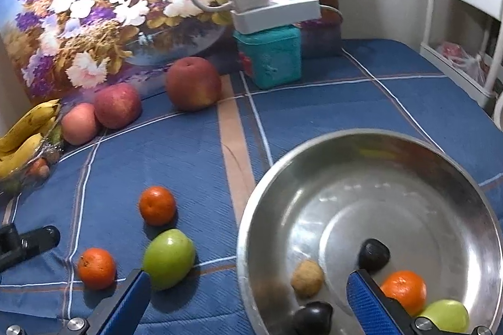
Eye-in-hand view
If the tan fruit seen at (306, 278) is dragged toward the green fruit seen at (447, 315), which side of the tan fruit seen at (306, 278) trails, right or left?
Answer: left
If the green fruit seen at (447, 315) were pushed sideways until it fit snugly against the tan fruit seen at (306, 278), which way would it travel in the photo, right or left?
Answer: left
